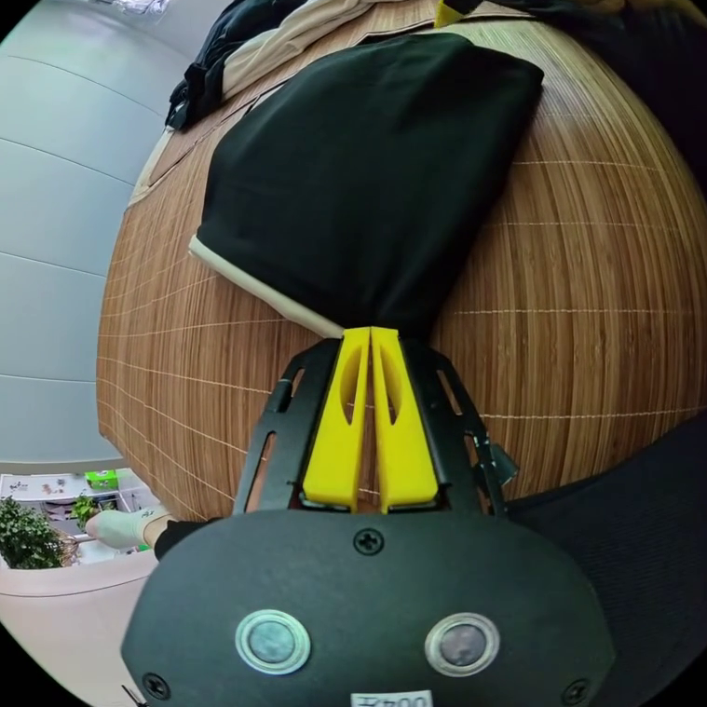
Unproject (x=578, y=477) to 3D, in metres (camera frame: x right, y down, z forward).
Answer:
(0.158, 0.092, 0.132)

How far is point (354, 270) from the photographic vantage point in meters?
0.182

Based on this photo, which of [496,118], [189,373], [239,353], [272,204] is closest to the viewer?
[496,118]

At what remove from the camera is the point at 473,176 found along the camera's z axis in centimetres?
14.7

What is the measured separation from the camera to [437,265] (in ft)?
0.527

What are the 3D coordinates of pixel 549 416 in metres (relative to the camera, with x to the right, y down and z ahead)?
(0.132, 0.045, 0.146)

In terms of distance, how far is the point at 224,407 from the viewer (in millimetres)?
295

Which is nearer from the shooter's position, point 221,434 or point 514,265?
point 514,265

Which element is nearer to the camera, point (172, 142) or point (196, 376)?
point (196, 376)

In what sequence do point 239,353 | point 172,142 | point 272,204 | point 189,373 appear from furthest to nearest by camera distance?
point 172,142 > point 189,373 > point 239,353 > point 272,204

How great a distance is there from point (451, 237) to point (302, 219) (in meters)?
0.118

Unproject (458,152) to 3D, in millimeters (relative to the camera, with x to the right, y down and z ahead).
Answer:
(76, -147, 148)

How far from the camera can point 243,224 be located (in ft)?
0.728

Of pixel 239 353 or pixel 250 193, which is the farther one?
pixel 239 353

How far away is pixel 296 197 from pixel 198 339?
0.792 feet

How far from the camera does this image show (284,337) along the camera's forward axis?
251mm

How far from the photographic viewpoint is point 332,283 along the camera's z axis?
0.615 feet

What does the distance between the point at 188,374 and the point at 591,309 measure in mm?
456

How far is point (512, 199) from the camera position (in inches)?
6.11

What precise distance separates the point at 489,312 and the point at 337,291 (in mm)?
110

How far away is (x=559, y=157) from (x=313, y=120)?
0.220 metres

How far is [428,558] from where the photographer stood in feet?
0.143

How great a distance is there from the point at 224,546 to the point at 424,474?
5.4 cm
